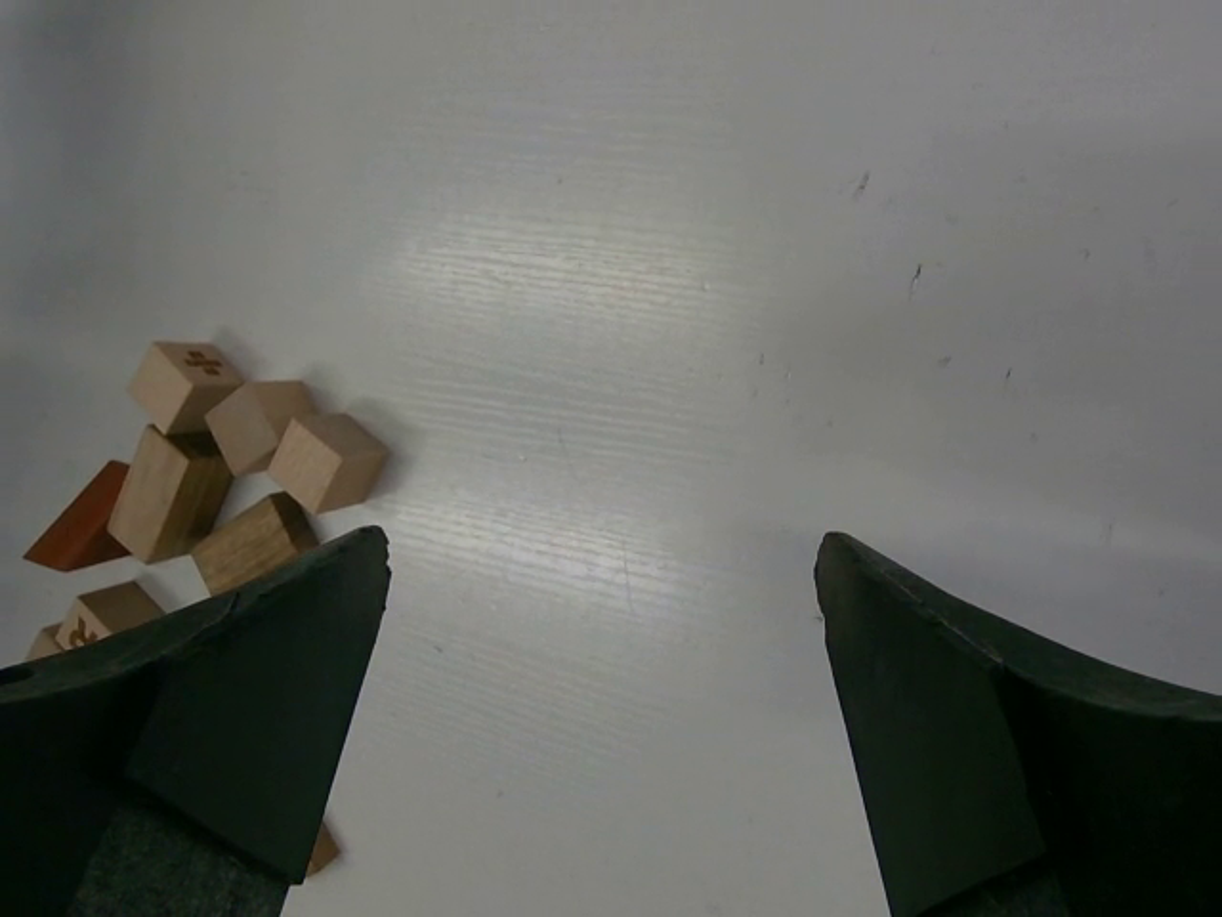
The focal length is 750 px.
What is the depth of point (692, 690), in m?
0.29
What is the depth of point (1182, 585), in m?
0.23
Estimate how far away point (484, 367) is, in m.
0.31
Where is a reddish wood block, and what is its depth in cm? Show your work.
Location: (79, 543)
Edges: (69, 505), (124, 555)
Apparent span = √((124 - 69)² + (555 - 505)²) = 74 px
Physical span ≈ 3.6 cm
Distance from the camera = focal length · physical span / apparent span = 750 · 3.6 / 74 = 36.5 cm
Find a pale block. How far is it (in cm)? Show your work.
Location: (249, 425)
Edges: (221, 451), (306, 386)
Apparent span = √((306 - 221)² + (451 - 386)²) = 107 px
Physical span ≈ 4.5 cm
Distance from the camera = focal length · physical span / apparent span = 750 · 4.5 / 107 = 31.5 cm
